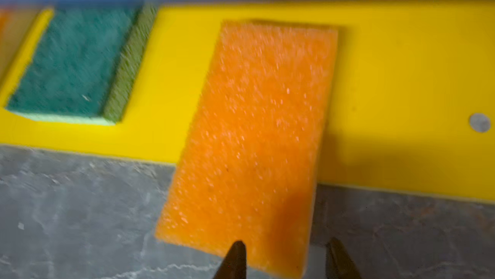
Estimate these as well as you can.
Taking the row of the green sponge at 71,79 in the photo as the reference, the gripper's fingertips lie below it.
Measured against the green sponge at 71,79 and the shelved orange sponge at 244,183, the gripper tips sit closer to the shelved orange sponge.
